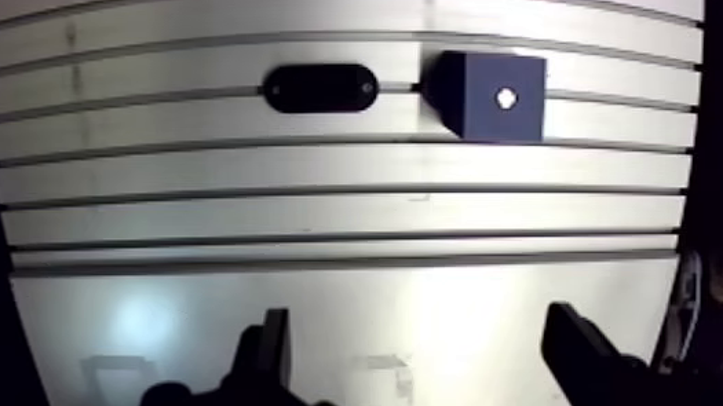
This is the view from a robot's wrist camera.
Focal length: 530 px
Is the black oblong holder at x=321, y=88 less than 3 cm wide?
Answer: no
Keeping the blue cube at x=492, y=95 where it is, which way must the black oblong holder at x=321, y=88 be moved to reach it, right or left?
Answer: right
